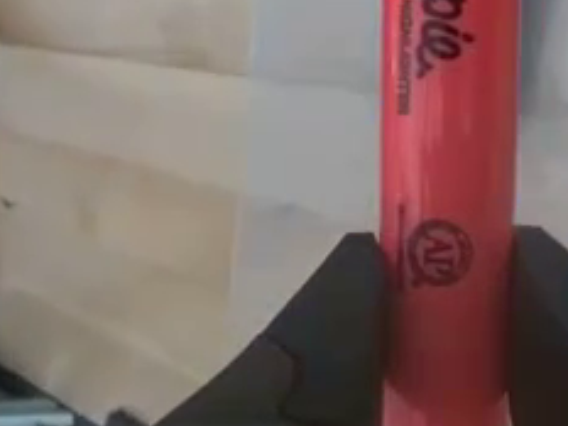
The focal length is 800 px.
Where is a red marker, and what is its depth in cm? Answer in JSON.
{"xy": [451, 6], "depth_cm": 9.1}
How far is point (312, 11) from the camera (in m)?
0.273
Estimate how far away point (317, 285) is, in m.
0.086
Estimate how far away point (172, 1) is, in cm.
32.1
